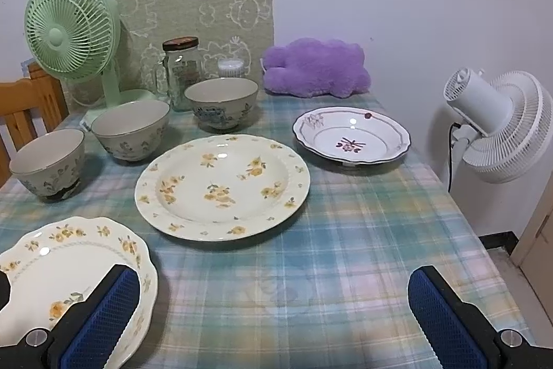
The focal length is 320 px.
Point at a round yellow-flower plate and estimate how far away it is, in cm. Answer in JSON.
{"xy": [222, 179], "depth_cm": 42.1}
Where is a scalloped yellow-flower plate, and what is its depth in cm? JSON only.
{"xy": [65, 278], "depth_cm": 27.4}
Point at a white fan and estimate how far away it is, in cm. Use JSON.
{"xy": [498, 125], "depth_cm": 59.4}
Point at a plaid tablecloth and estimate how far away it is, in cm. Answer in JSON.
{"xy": [328, 262], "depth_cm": 31.0}
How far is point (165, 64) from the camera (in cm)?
58.0
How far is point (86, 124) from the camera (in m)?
0.581
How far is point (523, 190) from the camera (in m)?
0.981
